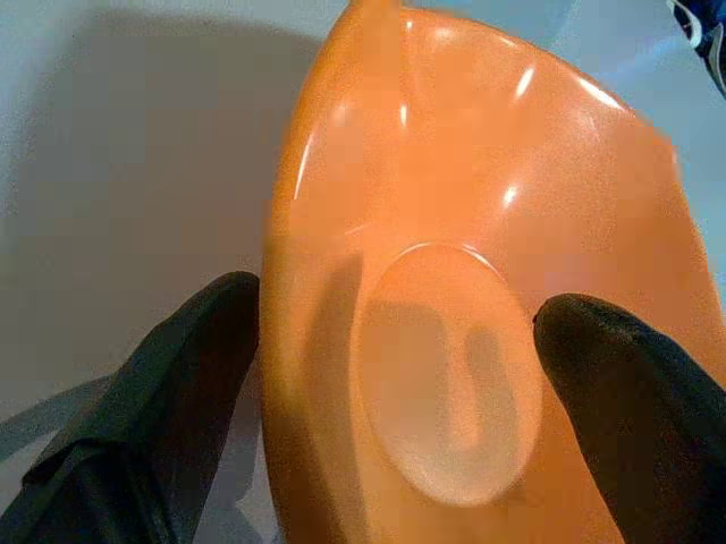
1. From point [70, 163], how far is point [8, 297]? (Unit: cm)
3.3
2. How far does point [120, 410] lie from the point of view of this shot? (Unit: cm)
5.9
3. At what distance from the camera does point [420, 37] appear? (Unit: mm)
117
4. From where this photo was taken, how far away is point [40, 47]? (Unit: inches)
4.3
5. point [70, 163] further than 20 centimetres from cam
nope
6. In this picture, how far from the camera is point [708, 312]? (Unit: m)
0.163
